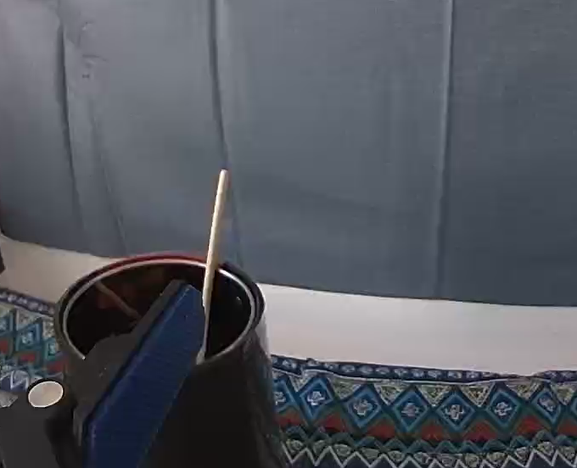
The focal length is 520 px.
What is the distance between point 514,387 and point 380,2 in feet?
1.096

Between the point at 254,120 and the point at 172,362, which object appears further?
the point at 254,120

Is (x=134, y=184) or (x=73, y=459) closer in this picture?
(x=73, y=459)

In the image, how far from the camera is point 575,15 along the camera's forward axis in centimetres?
34.2

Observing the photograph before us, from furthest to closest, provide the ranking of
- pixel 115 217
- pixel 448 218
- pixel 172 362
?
1. pixel 115 217
2. pixel 448 218
3. pixel 172 362

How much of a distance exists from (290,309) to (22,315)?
28.4cm

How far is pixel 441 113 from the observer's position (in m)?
0.413

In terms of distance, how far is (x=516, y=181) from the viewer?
0.419 meters

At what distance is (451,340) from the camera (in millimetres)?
477

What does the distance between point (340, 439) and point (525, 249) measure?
9.46 inches

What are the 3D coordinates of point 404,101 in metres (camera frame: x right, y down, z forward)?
(0.096, -0.110, 0.418)

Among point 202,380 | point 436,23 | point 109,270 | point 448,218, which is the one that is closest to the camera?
point 202,380

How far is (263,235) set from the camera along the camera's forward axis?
52.3cm

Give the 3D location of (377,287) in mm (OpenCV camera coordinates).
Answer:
(86, 54, 512)

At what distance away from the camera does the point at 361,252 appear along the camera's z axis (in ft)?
1.631

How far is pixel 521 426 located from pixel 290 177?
0.294 m

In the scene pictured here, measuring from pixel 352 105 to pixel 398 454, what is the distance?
28.4cm

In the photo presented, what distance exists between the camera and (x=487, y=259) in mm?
462

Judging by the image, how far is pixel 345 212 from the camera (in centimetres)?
48.2

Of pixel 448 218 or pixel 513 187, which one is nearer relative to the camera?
pixel 513 187

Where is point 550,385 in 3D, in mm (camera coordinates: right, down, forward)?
(206, 133, 380)

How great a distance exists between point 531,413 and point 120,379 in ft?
1.180

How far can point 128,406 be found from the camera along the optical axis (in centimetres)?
8.6
